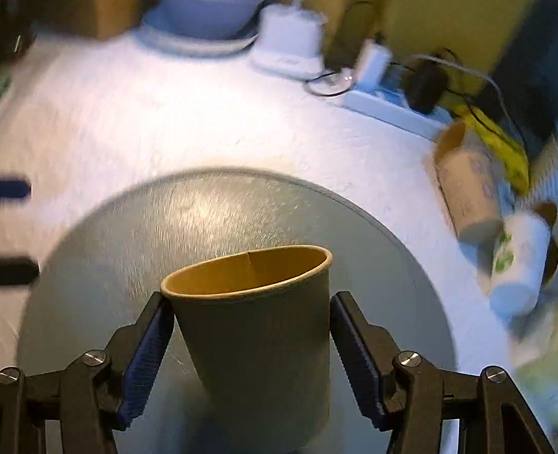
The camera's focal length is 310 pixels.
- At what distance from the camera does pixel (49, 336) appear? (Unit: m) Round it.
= 0.15
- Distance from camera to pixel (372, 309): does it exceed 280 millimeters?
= no
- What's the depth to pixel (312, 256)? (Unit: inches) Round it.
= 5
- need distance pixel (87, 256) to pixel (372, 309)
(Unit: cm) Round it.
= 21
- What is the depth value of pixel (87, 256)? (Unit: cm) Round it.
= 19
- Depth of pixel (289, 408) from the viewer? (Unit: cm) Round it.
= 11
